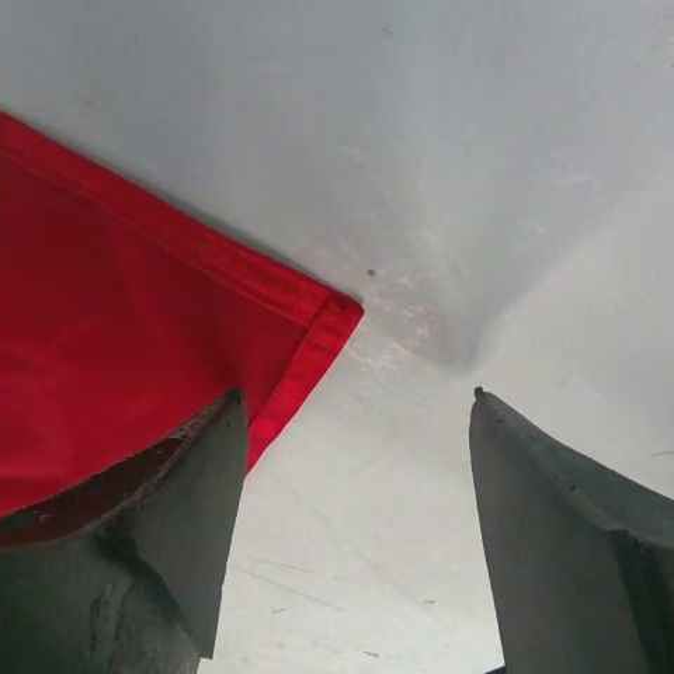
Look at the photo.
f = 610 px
The TCP must translate sideways to align with the cloth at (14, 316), by 0.085 m left.
The cloth lies ahead of the gripper tips, along the gripper axis, by 0.017 m.
